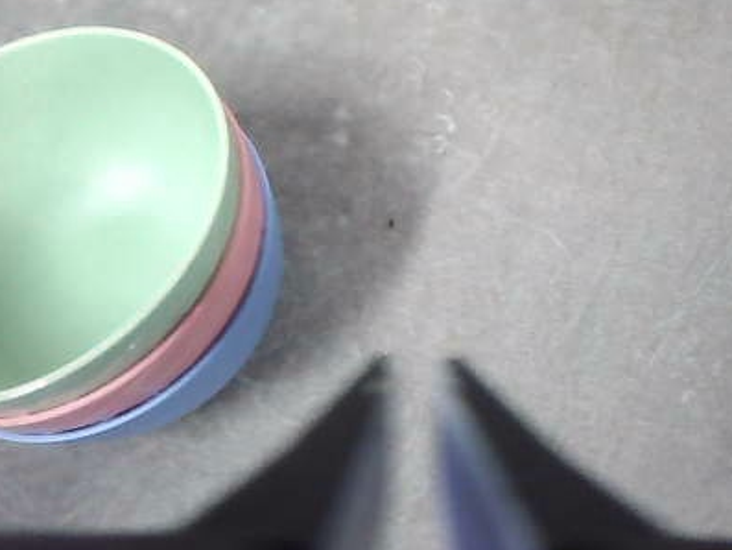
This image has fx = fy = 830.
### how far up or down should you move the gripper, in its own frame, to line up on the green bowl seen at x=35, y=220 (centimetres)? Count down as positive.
5.9

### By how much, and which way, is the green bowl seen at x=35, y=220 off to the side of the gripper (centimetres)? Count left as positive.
16.1

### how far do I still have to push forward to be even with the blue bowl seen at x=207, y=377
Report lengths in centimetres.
13.9

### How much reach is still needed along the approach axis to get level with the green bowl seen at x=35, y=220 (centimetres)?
21.4

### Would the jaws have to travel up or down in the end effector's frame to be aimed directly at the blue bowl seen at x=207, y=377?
down

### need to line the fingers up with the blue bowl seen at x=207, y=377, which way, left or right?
left

